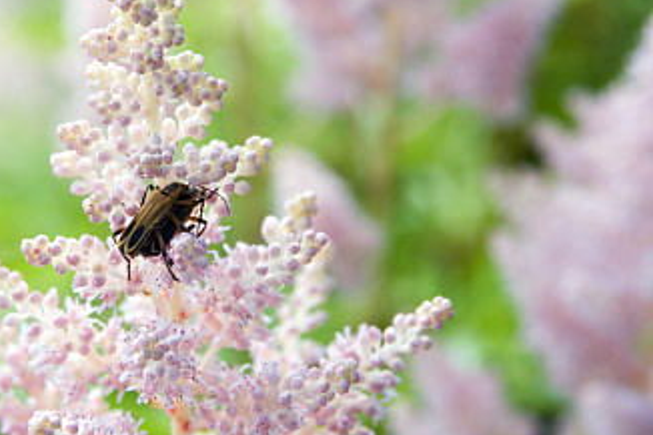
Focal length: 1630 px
lens-to-insect seen at (163,221) distance (cm): 16.9
